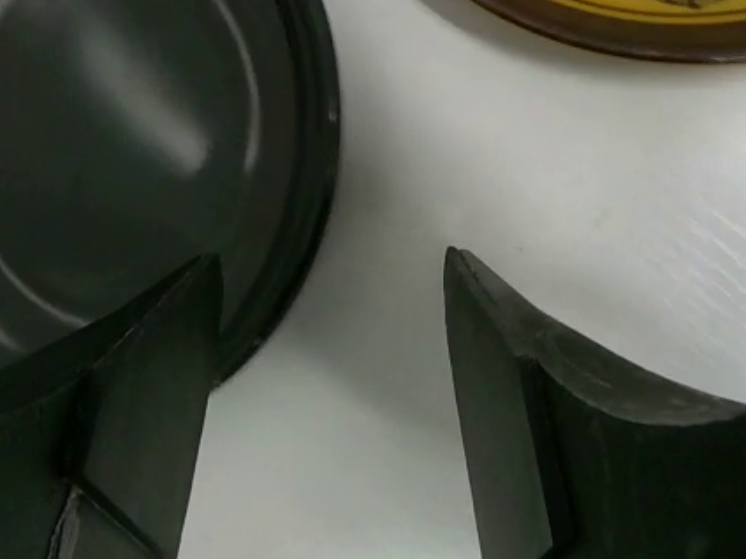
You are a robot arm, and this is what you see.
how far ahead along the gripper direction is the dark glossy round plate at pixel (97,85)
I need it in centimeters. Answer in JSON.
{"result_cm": 5.7}
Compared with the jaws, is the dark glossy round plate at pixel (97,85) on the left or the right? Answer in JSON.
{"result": "left"}
